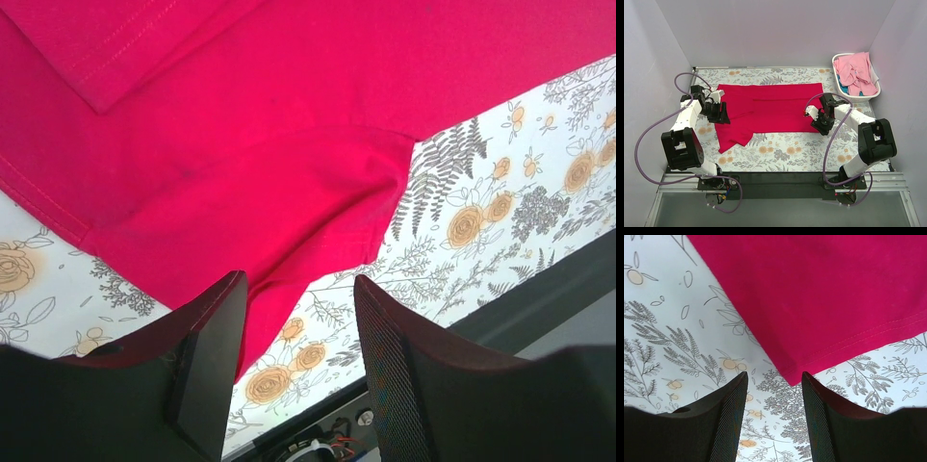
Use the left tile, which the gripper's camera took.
- What's the fingertip-to-target distance if the target is the red cloth at <259, 125>? (Unit: mm)
- 100 mm
